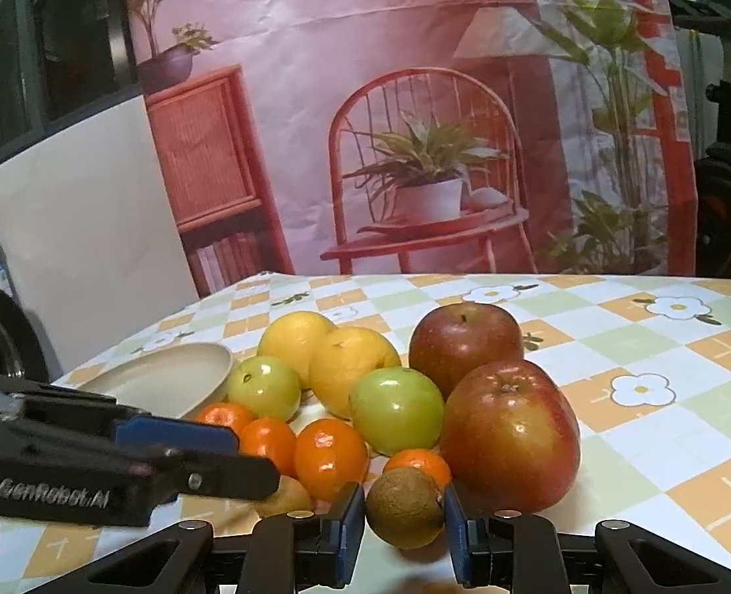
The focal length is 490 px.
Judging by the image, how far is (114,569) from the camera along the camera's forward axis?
2.67 inches

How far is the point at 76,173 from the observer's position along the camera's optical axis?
1.189 metres

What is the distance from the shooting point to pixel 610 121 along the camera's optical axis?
3.323 ft

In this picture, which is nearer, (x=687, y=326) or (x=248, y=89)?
(x=687, y=326)

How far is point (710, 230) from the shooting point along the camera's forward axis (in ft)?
3.610

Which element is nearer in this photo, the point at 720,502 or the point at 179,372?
the point at 720,502

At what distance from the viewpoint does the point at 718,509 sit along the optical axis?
0.149m

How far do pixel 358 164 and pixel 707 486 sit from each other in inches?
35.96

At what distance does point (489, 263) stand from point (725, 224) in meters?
0.679

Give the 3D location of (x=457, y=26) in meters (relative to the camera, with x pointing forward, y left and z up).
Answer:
(0.929, -0.180, 0.584)

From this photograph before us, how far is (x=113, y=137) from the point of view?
3.876 ft

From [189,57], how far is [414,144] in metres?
0.505

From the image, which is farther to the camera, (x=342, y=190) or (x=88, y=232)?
(x=88, y=232)

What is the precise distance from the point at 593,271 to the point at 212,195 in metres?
0.880

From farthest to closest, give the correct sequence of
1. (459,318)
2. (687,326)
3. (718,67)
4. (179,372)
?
(718,67), (179,372), (687,326), (459,318)

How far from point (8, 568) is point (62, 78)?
156.6 cm

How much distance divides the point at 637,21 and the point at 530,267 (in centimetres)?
70.5

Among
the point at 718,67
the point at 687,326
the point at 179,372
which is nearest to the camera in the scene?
the point at 687,326

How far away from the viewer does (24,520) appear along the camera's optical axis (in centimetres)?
10.4

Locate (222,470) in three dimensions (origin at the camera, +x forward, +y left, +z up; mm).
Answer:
(173, 55, -64)

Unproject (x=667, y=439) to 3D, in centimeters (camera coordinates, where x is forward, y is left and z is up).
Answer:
(20.2, -14.7, -6.5)

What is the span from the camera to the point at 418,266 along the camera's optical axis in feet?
3.483

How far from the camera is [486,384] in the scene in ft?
0.625
